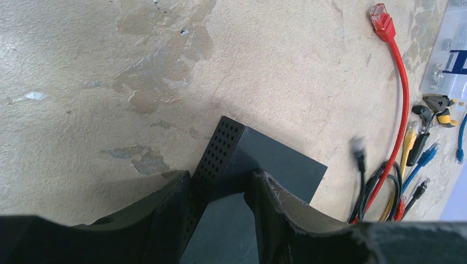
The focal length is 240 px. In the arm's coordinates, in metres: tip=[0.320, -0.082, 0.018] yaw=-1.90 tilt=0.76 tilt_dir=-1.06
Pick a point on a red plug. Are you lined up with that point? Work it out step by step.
Red plug: pixel (381, 20)
Where the gripper would land if lowered straight down: (224, 172)
Offset right in the image ≈ 0.163 m
Offset up in the image ≈ 0.102 m
Image right, in the arm's axes = (cos(yaw), sin(yaw)) = (cos(-1.90), sin(-1.90)) = (-0.323, -0.946)
Image up, in the arm's axes = (-sin(yaw), cos(yaw)) = (0.946, -0.323)
Move = offset right · image right + offset up · image up = 0.163 · (-0.323, -0.946) + 0.102 · (0.946, -0.323) = (0.044, -0.187) m
New position = tip + move = (0.320, -0.082) + (0.044, -0.187) = (0.364, -0.269) m
Distance to move = √(0.044² + (-0.187)²) = 0.192 m
Lined up (within 0.02 m)? 0.192 ≥ 0.02, so no
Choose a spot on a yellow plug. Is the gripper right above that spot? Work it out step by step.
Yellow plug: pixel (412, 127)
Where the gripper would land if lowered straight down: (224, 172)
Offset right in the image ≈ 0.319 m
Offset up in the image ≈ -0.022 m, after correcting for the viewing angle (in raw pixels, the point is above the landing spot)
Image right, in the arm's axes = (cos(yaw), sin(yaw)) = (cos(-1.90), sin(-1.90)) = (-0.323, -0.946)
Image up, in the arm's axes = (-sin(yaw), cos(yaw)) = (0.946, -0.323)
Move = offset right · image right + offset up · image up = 0.319 · (-0.323, -0.946) + (-0.022) · (0.946, -0.323) = (-0.124, -0.295) m
New position = tip + move = (0.320, -0.082) + (-0.124, -0.295) = (0.196, -0.377) m
Distance to move = √((-0.124)² + (-0.295)²) = 0.320 m
Lined up (within 0.02 m)? 0.320 ≥ 0.02, so no
